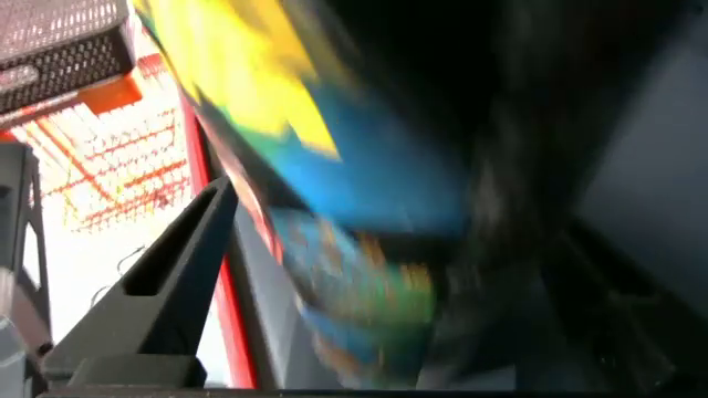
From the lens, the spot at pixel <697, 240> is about 0.151 m away.
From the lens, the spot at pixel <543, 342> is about 0.138 m away.
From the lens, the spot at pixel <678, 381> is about 0.064 m away.
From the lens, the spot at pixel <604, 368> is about 0.079 m away.
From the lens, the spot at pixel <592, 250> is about 0.088 m away.
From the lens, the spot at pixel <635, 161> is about 0.178 m away.
